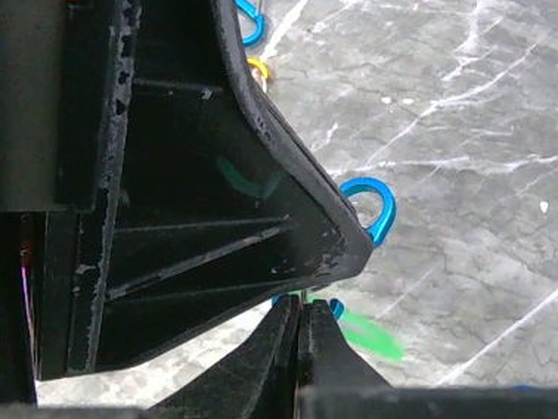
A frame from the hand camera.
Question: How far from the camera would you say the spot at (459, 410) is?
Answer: 3.2 centimeters.

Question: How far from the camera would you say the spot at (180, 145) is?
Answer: 10.2 centimeters.

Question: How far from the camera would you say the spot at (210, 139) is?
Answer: 10.4 centimeters.

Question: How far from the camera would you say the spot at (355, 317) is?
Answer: 26.0 centimeters.

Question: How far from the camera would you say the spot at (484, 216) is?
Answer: 26.7 centimeters.

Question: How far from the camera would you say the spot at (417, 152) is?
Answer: 28.3 centimeters.

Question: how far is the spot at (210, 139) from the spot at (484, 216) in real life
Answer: 19.7 centimeters.

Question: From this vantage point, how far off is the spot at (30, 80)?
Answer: 6.5 centimeters.

